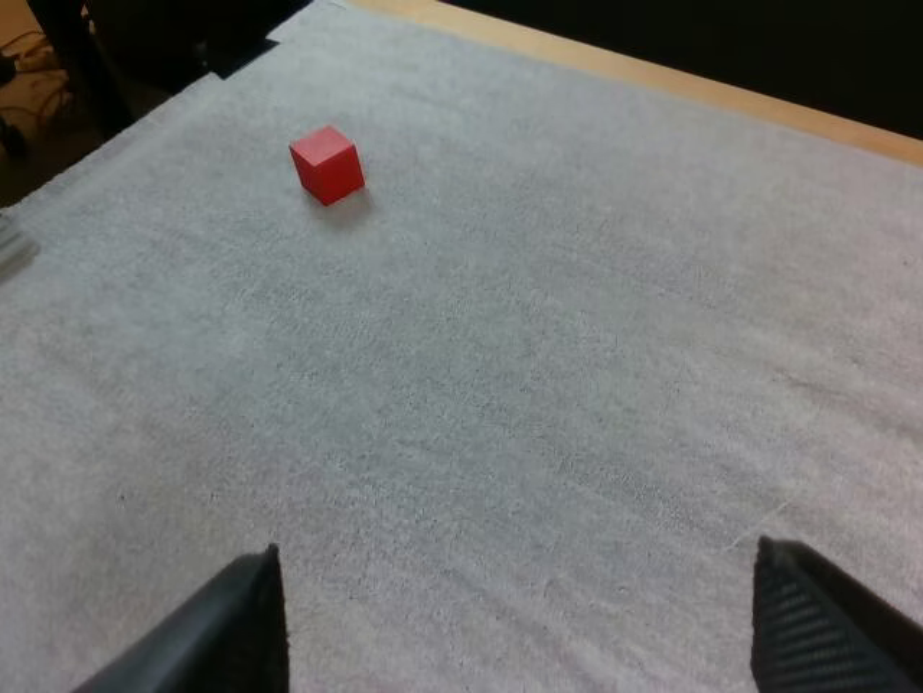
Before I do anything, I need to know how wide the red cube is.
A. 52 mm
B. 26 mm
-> A. 52 mm
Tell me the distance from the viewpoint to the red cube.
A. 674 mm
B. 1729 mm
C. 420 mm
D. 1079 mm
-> A. 674 mm
